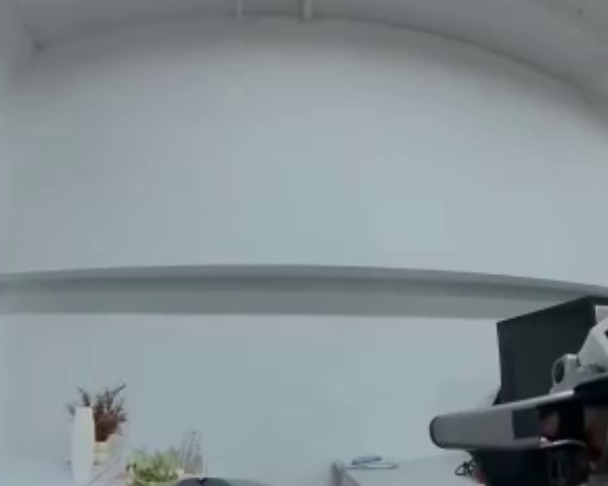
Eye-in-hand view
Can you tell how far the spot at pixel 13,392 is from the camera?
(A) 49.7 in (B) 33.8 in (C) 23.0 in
(B)

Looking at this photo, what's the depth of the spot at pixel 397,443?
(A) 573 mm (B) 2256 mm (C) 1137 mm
(C)

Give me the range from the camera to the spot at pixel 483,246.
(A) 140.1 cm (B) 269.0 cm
(A)

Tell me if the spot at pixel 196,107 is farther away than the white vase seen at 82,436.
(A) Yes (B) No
(A)

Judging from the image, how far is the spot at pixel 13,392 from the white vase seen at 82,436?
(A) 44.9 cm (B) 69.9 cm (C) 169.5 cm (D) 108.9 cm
(B)

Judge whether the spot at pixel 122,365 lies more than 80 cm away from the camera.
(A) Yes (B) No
(A)

